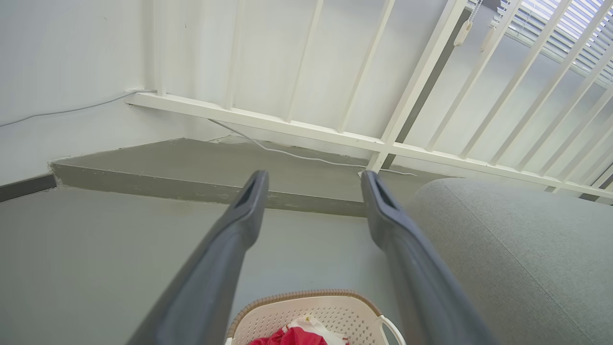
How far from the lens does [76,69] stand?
51.8cm

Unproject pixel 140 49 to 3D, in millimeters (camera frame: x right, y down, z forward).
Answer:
(-439, -305, 604)

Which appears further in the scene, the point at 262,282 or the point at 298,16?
the point at 298,16

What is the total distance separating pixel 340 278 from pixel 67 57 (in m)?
0.853

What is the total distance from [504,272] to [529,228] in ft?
0.419

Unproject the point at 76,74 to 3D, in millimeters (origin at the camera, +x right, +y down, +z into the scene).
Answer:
(-541, -213, 523)

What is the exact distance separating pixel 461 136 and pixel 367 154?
1.354 feet

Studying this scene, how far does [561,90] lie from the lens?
35.61 inches

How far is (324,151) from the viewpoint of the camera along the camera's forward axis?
1.101m

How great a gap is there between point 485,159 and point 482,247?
0.801m

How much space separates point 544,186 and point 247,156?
1.492 metres

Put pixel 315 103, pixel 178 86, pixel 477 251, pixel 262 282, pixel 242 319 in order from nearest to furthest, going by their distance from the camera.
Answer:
pixel 242 319 → pixel 477 251 → pixel 262 282 → pixel 178 86 → pixel 315 103

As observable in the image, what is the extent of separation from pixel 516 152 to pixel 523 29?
54.8cm

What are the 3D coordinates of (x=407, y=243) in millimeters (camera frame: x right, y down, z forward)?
(30, 24, 69)

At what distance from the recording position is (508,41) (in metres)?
0.813

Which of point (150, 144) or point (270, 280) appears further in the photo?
point (150, 144)

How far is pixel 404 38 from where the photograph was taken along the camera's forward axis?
0.885 m

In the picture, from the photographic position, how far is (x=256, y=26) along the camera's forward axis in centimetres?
79.6

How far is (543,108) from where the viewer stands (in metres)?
0.934

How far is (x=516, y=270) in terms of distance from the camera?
394 millimetres

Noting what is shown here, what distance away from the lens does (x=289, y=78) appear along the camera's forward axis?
910 mm

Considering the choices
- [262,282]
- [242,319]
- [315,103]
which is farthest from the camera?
[315,103]

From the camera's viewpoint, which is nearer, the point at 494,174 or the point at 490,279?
the point at 490,279
